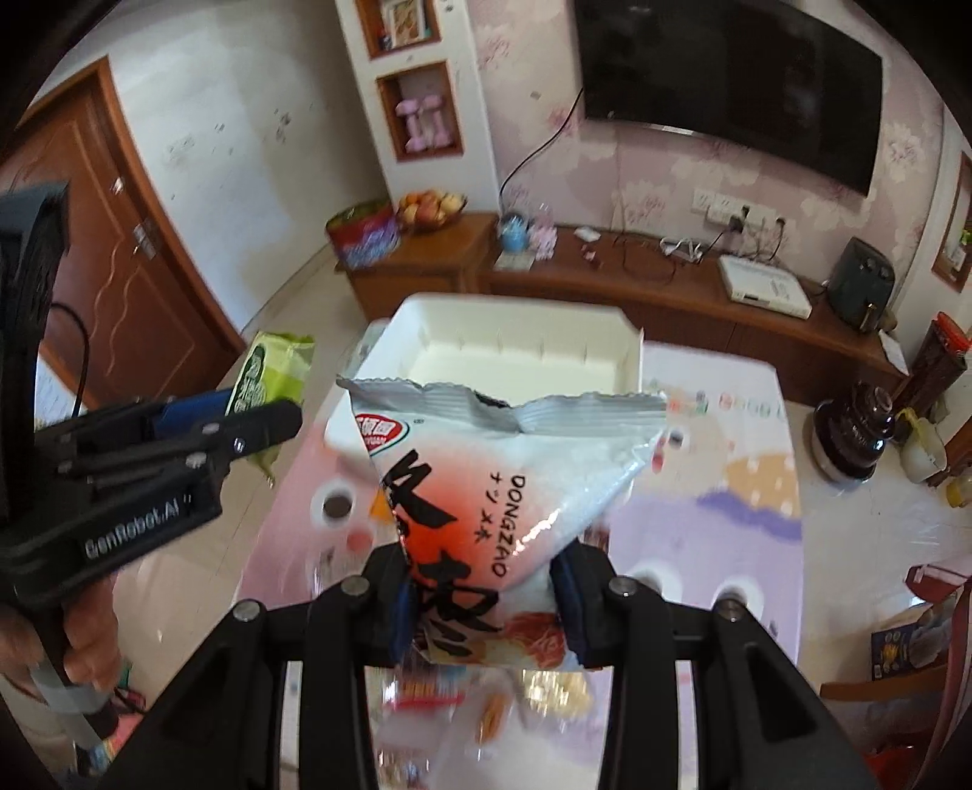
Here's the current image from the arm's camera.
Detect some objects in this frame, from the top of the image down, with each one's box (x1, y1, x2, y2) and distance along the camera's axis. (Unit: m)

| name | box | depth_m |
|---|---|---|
| pink dumbbell | [422, 94, 453, 148] | 0.957 |
| pink dumbbell | [395, 100, 428, 153] | 0.979 |
| fruit bowl | [397, 190, 468, 233] | 1.102 |
| white plastic bin | [325, 294, 643, 456] | 0.508 |

